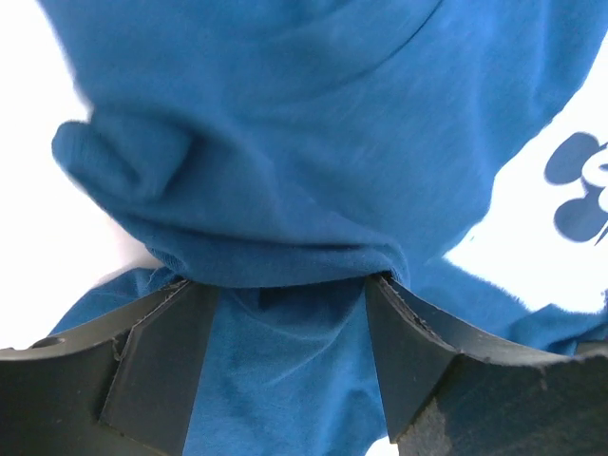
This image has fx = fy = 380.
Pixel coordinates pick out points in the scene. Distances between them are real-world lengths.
Measure the point at [389, 386] to the point at [116, 363], straight line. No need to be exact. Don't use digits.
Answer:
three inches
Please report the distance between the lens and the point at [116, 363]. No need to be exact. Don't use digits.
Answer:
three inches
Find the depth of the point at [72, 280]. No need to be exact. Don't use digits.
Answer:
five inches
Is the point at [522, 203] nearer to the camera than the point at [26, 197], or the other way round?
Answer:
the point at [26, 197]
Could you work out the distance between the point at [26, 197] and the point at [257, 66]? No need to be exact. Don't use digits.
Answer:
three inches
What is the depth value of the point at [389, 386]? No need to be exact. Don't use digits.
Answer:
four inches
